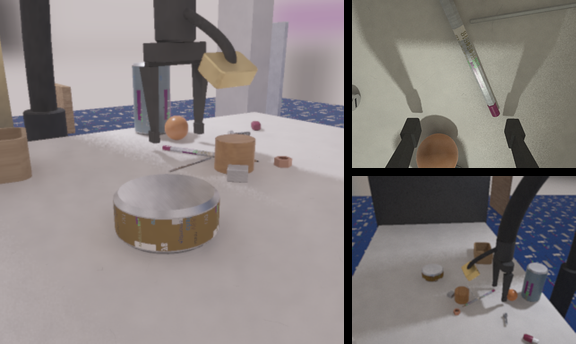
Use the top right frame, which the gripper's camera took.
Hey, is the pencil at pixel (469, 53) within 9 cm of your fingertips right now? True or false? true
